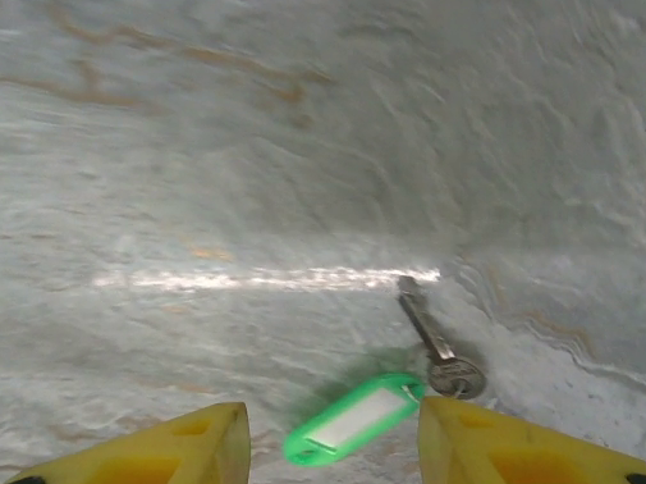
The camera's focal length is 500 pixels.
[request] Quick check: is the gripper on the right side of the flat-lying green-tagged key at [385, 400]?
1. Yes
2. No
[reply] 2.
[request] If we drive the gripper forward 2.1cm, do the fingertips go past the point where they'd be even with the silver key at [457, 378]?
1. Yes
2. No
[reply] 2.
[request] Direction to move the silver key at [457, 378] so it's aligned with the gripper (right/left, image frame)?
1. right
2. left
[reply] 2.
